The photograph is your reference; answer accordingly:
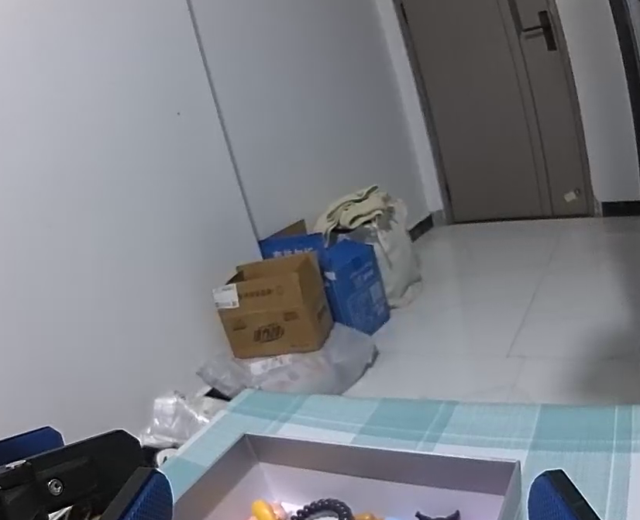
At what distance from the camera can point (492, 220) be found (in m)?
2.522

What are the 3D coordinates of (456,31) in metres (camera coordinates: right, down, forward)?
(0.678, -1.222, 2.231)

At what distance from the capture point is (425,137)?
8.268ft

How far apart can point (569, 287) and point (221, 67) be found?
4.458 feet

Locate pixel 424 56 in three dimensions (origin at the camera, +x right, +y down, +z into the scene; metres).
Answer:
(0.534, -1.118, 2.378)

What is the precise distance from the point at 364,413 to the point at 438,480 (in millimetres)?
169

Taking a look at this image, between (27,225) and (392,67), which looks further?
(392,67)

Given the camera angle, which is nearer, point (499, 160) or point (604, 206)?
point (604, 206)

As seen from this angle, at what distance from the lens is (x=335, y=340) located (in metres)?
1.290

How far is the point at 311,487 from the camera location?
0.926 feet

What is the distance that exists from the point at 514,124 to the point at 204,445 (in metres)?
2.326

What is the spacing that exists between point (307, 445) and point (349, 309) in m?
1.157

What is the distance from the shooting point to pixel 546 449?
0.919 feet

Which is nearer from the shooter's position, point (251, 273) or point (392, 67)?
point (251, 273)

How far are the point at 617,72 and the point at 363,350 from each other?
1.832 m

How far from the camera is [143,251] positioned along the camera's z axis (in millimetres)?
1174

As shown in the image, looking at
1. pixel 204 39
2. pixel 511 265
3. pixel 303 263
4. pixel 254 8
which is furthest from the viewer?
pixel 511 265

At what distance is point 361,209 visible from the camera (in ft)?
5.077

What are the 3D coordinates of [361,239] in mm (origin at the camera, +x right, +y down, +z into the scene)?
(136, -70, 1579)

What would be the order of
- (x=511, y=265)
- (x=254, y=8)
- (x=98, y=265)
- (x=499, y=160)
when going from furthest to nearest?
(x=499, y=160) → (x=511, y=265) → (x=254, y=8) → (x=98, y=265)

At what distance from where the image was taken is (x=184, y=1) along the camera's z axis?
1300mm

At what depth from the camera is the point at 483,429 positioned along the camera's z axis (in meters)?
0.324

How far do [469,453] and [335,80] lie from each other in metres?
1.899
